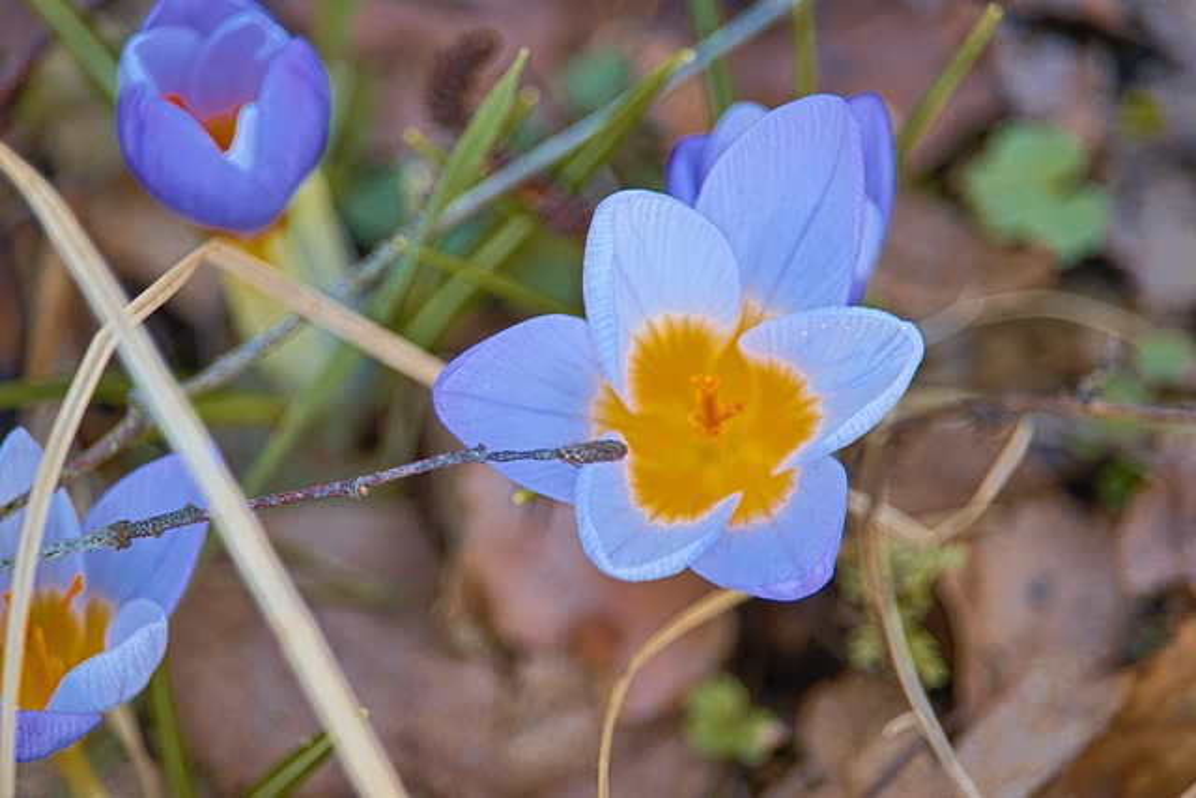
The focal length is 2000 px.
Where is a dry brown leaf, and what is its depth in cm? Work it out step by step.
Pixel: (570, 595)
Edges: (447, 505), (701, 677)
Span in pixels = √((701 - 447)² + (677 - 505)²) = 307 px
Actual span ≈ 3.9 cm
Depth = focal length · actual span / span in pixels = 2000 · 3.9 / 307 = 25.4 cm
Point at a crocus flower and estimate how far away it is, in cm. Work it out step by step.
Pixel: (707, 367)
Edges: (595, 561), (853, 113)
Span in pixels = √((853 - 595)² + (561 - 113)²) = 517 px
Actual span ≈ 5.4 cm
Depth = focal length · actual span / span in pixels = 2000 · 5.4 / 517 = 20.9 cm
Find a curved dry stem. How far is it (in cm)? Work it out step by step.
Pixel: (1034, 311)
Edges: (918, 324), (1144, 318)
Span in pixels = √((1144 - 918)² + (324 - 318)²) = 226 px
Actual span ≈ 3.1 cm
Depth = focal length · actual span / span in pixels = 2000 · 3.1 / 226 = 27.4 cm
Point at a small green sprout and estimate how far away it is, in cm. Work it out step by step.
Pixel: (1038, 191)
Edges: (985, 148), (1099, 245)
Span in pixels = √((1099 - 985)² + (245 - 148)²) = 150 px
Actual span ≈ 2.1 cm
Depth = focal length · actual span / span in pixels = 2000 · 2.1 / 150 = 28.0 cm
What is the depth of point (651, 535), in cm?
20.4
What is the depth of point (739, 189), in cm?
20.9
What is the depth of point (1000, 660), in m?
0.249
